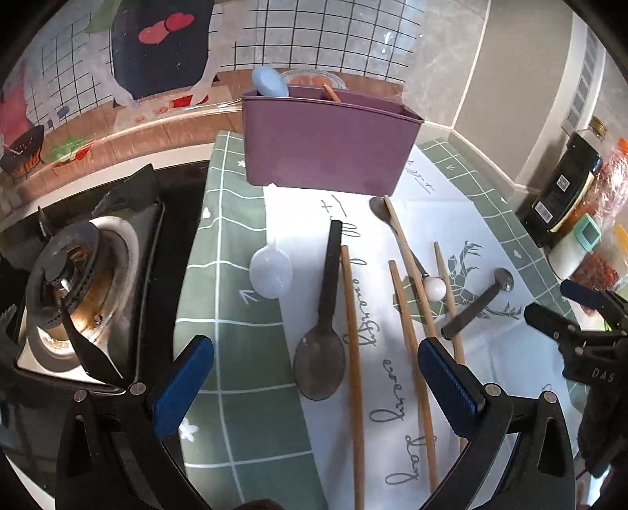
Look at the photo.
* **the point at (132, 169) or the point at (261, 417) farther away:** The point at (132, 169)
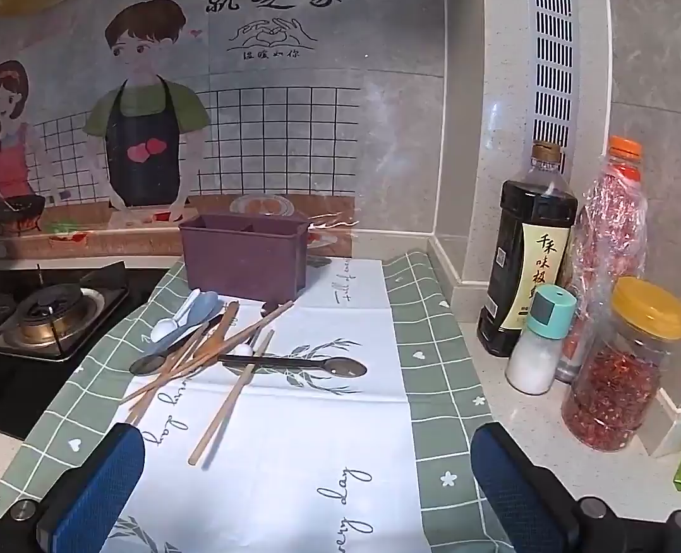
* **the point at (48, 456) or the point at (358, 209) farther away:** The point at (358, 209)
